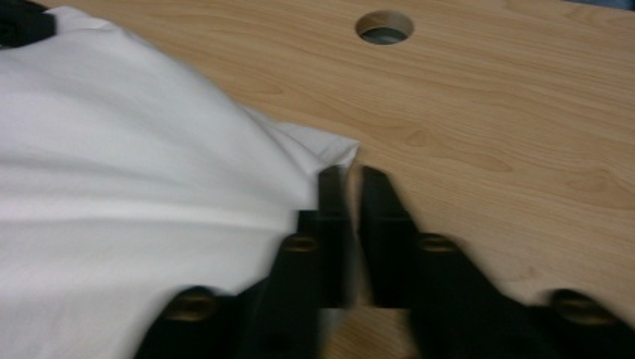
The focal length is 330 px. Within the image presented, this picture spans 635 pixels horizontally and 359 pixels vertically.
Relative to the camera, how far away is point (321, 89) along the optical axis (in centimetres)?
24.1

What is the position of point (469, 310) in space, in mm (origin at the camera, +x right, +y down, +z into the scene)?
(26, 22, 54)

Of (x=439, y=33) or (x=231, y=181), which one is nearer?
(x=231, y=181)

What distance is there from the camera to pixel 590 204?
6.87 inches

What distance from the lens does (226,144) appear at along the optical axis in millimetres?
185

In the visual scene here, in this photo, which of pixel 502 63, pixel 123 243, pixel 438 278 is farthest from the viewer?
pixel 502 63

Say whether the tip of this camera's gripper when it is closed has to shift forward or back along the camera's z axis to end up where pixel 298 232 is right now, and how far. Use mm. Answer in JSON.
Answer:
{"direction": "back", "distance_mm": 32}

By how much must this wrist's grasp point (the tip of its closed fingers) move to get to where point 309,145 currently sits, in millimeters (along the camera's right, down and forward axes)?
(-13, -30, 96)

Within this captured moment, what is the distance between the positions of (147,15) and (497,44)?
0.32 meters

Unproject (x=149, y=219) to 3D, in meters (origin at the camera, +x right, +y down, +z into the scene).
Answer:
(-0.087, 0.020, 0.169)

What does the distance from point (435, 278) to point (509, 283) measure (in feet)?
0.41

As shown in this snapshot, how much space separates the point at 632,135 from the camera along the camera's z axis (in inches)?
7.68

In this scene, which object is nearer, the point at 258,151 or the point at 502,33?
the point at 258,151

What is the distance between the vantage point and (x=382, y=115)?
22.1cm

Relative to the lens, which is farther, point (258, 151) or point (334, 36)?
point (334, 36)

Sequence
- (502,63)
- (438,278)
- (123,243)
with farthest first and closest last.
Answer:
(502,63)
(123,243)
(438,278)

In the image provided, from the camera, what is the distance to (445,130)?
0.21 meters

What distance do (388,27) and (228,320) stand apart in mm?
288

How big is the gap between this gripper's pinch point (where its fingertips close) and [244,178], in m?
0.08

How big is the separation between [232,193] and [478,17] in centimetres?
25.0

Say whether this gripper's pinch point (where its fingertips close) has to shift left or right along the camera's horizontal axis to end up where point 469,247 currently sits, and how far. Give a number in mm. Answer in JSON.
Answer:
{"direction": "right", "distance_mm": 70}

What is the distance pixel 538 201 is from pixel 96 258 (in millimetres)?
235

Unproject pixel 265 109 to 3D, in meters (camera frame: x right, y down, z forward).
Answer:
(-0.036, -0.051, 0.234)

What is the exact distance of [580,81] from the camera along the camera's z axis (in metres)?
0.22

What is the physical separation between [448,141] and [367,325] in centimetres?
12.3

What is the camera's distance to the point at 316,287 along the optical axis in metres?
0.06

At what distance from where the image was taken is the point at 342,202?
0.281 ft
